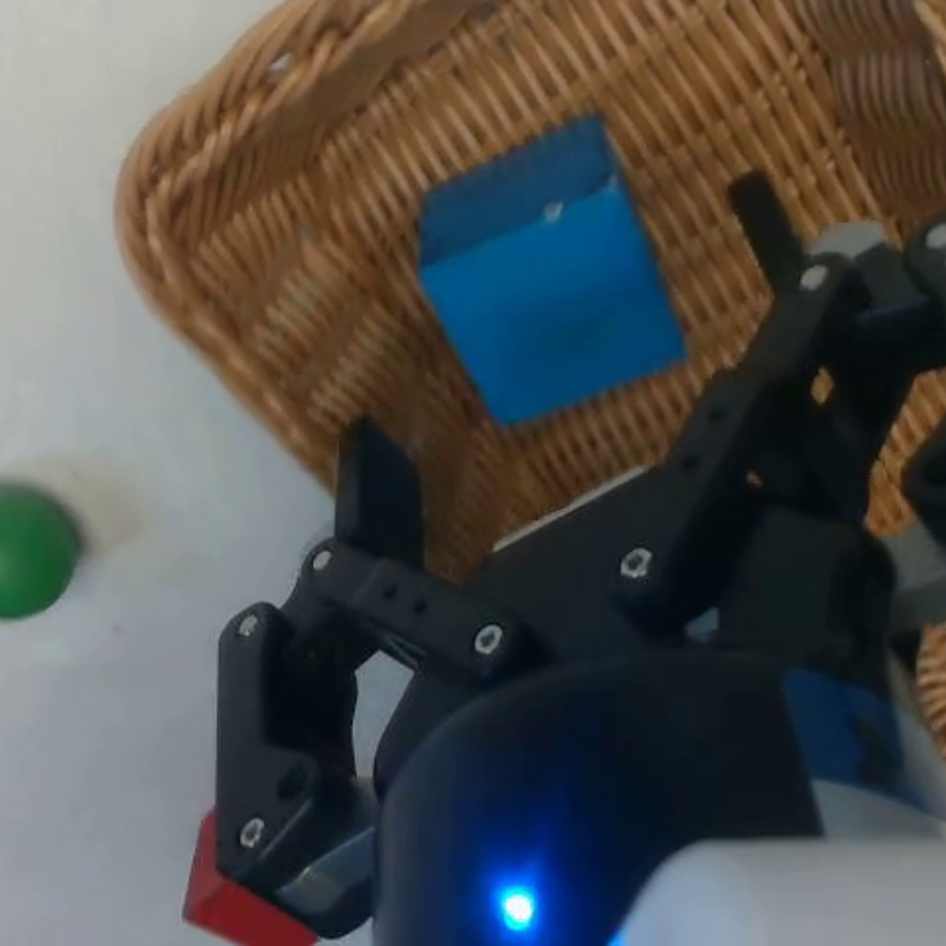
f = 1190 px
Let's figure out how wide the blue cube is. Give it in centimeters. Tell me briefly. -> I'd say 5.1 cm.
Report the point-to-point distance between the green ball near (8,550) and the blue cube near (548,269). Give it in centimeters. Tell me briefly. -> They're about 19.8 cm apart.
